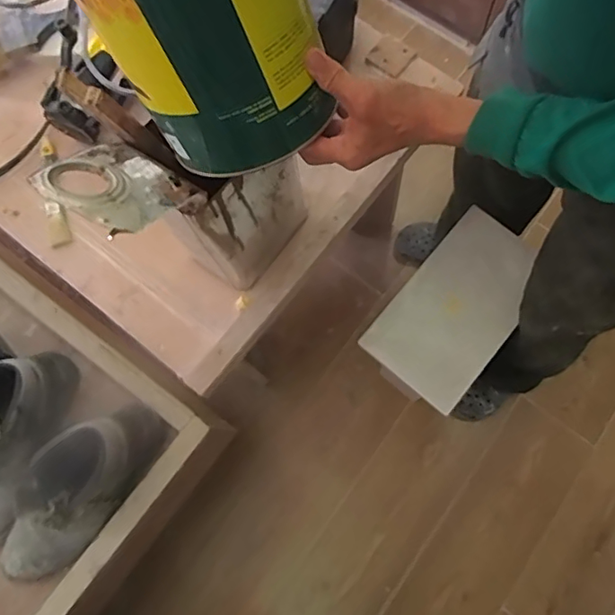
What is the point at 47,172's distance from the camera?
17.43 inches

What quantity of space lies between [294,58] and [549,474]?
1.117 metres

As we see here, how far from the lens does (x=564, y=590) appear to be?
3.552 feet

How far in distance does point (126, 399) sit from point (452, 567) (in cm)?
77.1

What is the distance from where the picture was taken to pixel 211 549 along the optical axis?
1213mm

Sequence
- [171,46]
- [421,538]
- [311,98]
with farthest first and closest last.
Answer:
1. [421,538]
2. [311,98]
3. [171,46]

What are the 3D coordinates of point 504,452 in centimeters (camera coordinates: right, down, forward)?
(46.7, 34.3, 120.6)

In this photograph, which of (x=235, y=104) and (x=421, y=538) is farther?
(x=421, y=538)

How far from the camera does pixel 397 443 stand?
1.188m

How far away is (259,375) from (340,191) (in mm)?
621

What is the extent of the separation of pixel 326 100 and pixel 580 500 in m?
1.113

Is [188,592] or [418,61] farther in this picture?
[188,592]

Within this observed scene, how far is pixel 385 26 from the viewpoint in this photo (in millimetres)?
1464

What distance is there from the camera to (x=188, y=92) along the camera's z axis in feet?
1.296

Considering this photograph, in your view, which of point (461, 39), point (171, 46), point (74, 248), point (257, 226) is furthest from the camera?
point (461, 39)

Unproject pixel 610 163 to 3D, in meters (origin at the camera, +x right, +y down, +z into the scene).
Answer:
(0.213, -0.101, 0.345)

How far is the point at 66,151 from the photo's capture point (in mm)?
818

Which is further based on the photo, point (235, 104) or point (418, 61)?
point (418, 61)

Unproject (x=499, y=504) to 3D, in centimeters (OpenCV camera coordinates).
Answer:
(43.7, 44.4, 115.8)

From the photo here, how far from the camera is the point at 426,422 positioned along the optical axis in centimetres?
119.2

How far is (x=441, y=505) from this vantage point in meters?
1.146

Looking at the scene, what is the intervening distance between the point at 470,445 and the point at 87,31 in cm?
106.8

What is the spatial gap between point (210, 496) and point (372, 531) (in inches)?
14.86
